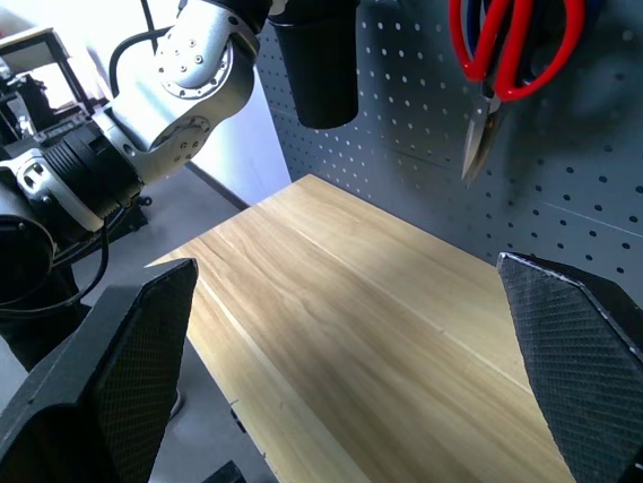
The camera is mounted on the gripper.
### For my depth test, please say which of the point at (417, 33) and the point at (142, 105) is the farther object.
The point at (417, 33) is the farther one.

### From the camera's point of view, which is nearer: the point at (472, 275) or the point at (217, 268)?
The point at (472, 275) is the nearer one.

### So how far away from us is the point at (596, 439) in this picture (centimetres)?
Estimated at 7.1cm.

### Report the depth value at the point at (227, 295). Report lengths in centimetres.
Roughly 54.7cm from the viewpoint.

